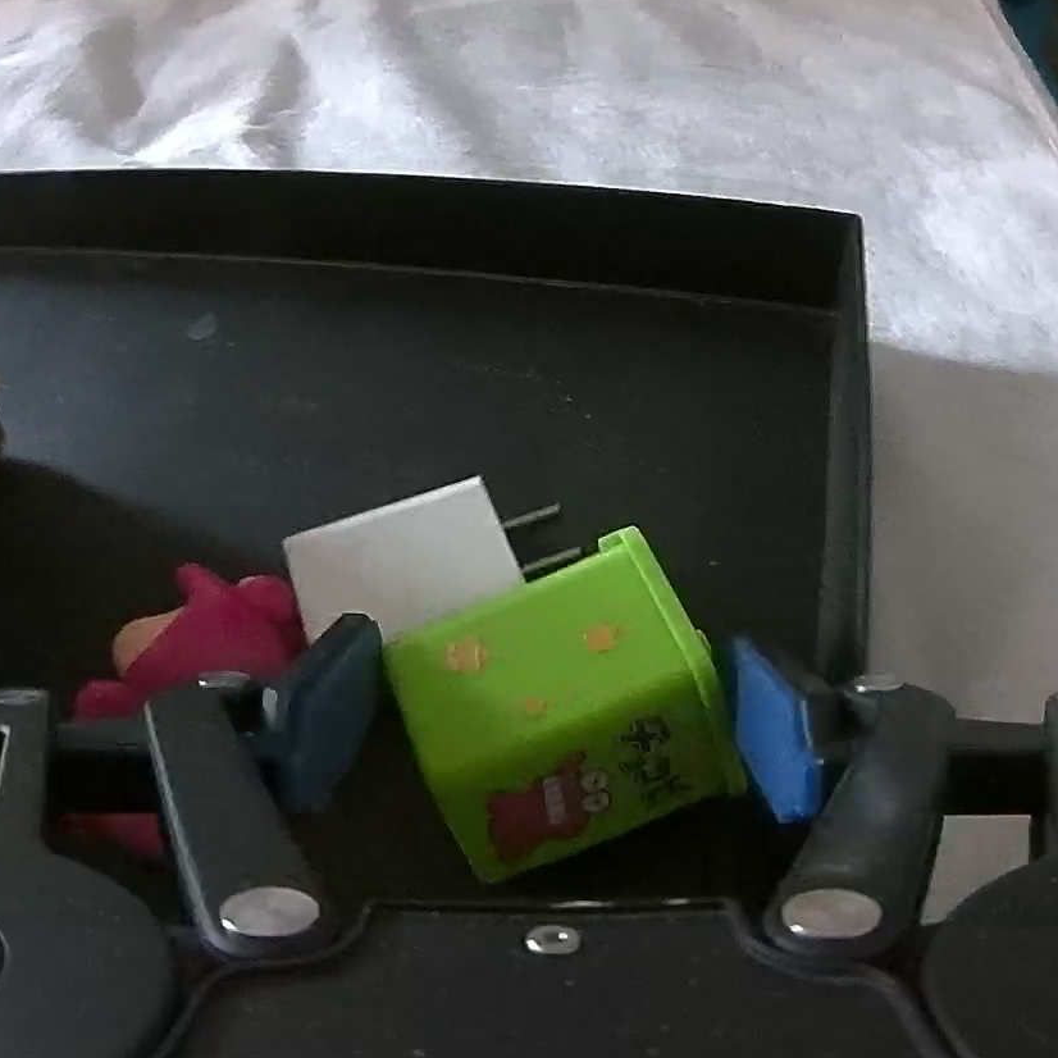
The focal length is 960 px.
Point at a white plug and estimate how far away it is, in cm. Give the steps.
Position in the image: (400, 557)
Opposite edges: (299, 602), (505, 535)
Apparent size = sqrt((505 - 299)^2 + (602 - 535)^2) = 217 px
Actual size: about 4.5 cm
Depth = focal length * actual size / apparent size = 960 * 4.5 / 217 = 19.9 cm
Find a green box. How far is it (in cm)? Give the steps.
Position in the image: (553, 769)
Opposite edges: (416, 760), (711, 649)
Apparent size = sqrt((711 - 416)^2 + (760 - 649)^2) = 315 px
Actual size: about 4.4 cm
Depth = focal length * actual size / apparent size = 960 * 4.4 / 315 = 13.4 cm
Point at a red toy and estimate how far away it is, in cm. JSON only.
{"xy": [220, 628], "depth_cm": 17.4}
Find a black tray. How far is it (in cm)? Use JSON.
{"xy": [400, 359], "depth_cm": 26.4}
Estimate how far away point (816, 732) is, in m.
0.092
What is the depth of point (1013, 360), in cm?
25.0
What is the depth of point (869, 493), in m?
0.184
